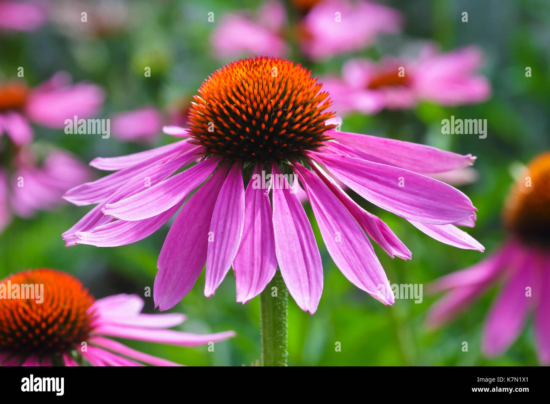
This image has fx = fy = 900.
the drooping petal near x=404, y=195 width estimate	10 millimetres.
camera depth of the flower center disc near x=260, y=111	229 millimetres.
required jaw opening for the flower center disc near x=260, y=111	36 millimetres.
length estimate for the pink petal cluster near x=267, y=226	96 millimetres.
